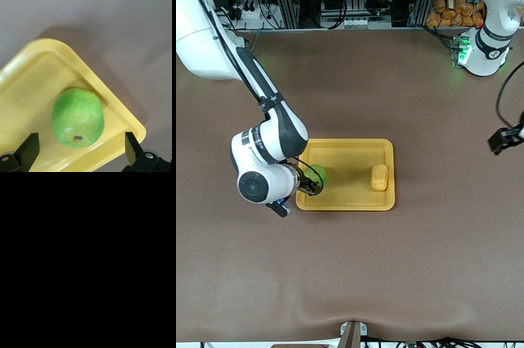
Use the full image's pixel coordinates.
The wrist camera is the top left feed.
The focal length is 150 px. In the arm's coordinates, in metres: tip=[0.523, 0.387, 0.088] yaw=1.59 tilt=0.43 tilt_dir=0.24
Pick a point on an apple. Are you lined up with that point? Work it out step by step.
Apple: pixel (78, 117)
Spot straight below the gripper: (80, 118)
Error right in the picture ≈ -0.003 m
Error up in the picture ≈ 0.000 m
Picture right, in the arm's axes = (cos(yaw), sin(yaw)) = (cos(1.59), sin(1.59)) = (-0.019, 1.000)
Picture up, in the arm's axes = (-sin(yaw), cos(yaw)) = (-1.000, -0.019)
Move = error right × picture right + error up × picture up = -0.003 × (-0.019, 1.000) + 0.000 × (-1.000, -0.019) = (0.000, -0.003) m
Target = tip + move = (0.523, 0.387) + (0.000, -0.003) = (0.523, 0.384) m
Length of the move = √(0.000² + (-0.003)²) = 0.003 m
Lined up (within 0.02 m)? 0.003 < 0.02, so yes
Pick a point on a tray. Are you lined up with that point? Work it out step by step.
Tray: pixel (15, 70)
Spot straight below the gripper: (80, 118)
Error right in the picture ≈ -0.078 m
Error up in the picture ≈ 0.056 m
Picture right, in the arm's axes = (cos(yaw), sin(yaw)) = (cos(1.59), sin(1.59)) = (-0.019, 1.000)
Picture up, in the arm's axes = (-sin(yaw), cos(yaw)) = (-1.000, -0.019)
Move = error right × picture right + error up × picture up = -0.078 × (-0.019, 1.000) + 0.056 × (-1.000, -0.019) = (-0.055, -0.079) m
Target = tip + move = (0.523, 0.387) + (-0.055, -0.079) = (0.468, 0.308) m
Length of the move = √((-0.055)² + (-0.079)²) = 0.096 m
Lined up (within 0.02 m)? 0.096 ≥ 0.02, so no
